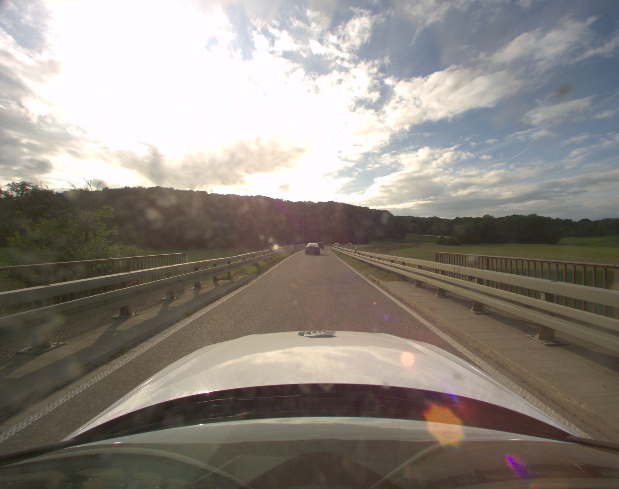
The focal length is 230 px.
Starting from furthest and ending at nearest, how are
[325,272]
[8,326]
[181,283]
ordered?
1. [325,272]
2. [181,283]
3. [8,326]

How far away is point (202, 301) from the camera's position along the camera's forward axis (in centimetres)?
561

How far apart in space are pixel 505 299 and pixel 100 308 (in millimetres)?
6209

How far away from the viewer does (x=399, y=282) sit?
756 centimetres

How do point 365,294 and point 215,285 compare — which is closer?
point 365,294

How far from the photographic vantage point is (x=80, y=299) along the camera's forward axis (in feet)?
10.8

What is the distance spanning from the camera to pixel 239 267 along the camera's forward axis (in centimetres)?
1165

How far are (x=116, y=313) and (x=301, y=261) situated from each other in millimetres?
12498

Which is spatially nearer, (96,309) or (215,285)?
(96,309)

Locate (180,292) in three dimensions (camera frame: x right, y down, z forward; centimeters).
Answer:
(-357, 131, 622)

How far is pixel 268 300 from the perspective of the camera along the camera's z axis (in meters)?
6.02

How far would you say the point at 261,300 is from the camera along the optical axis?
5.82m

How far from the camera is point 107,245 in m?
14.1

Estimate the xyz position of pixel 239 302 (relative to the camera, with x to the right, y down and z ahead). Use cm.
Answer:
(-182, 144, 568)

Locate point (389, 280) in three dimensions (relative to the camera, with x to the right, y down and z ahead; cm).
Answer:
(260, 126, 794)

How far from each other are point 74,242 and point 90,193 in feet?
8.97

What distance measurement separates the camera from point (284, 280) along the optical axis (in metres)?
8.93

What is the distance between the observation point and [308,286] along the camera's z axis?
771 cm

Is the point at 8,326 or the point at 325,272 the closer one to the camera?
the point at 8,326

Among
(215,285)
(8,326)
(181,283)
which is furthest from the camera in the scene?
(215,285)

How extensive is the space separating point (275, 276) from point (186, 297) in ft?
14.7

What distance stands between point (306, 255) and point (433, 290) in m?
18.2

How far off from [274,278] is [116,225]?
1256cm
